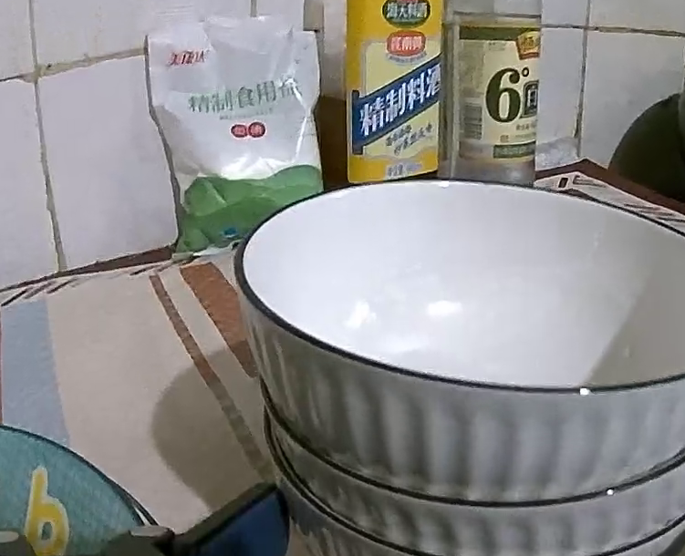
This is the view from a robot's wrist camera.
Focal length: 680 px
### How far away does the salt bag sit from the point where this was shot? Report lengths in inches. (Use 'None' if it's out of view.)
17 in

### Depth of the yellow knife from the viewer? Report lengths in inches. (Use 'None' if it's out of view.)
None

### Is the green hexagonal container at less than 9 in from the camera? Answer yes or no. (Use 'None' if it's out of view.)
None

### How far away does point (119, 81) sit from the point where this was shot? Report lengths in inches.
16 in

